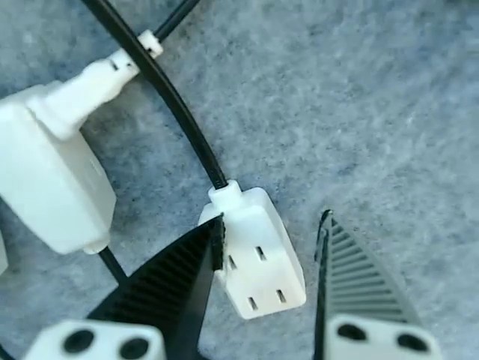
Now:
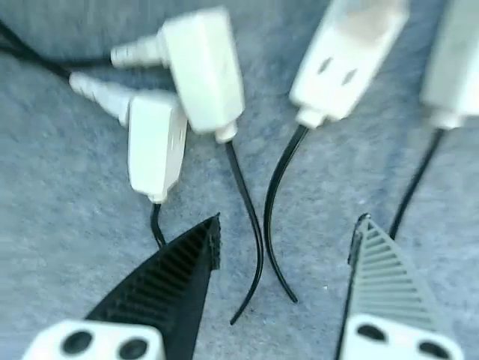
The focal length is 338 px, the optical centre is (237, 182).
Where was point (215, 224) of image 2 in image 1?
on the gripper
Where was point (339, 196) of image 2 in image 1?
hidden
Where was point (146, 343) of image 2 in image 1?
on the gripper
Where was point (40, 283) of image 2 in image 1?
out of view
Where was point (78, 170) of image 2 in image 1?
out of view
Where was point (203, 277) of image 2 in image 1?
on the gripper
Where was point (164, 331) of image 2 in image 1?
on the gripper
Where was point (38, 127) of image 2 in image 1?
out of view
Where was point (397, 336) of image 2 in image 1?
on the gripper
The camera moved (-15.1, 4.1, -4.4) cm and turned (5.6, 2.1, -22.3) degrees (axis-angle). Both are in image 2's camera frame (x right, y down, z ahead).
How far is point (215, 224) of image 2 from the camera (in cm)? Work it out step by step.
Same point in image 1: it moves with the camera, so can't triangulate
Depth: about 13.0 cm
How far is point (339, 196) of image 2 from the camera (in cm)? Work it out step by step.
Same point in image 1: hidden, so can't triangulate
Depth: about 19.9 cm
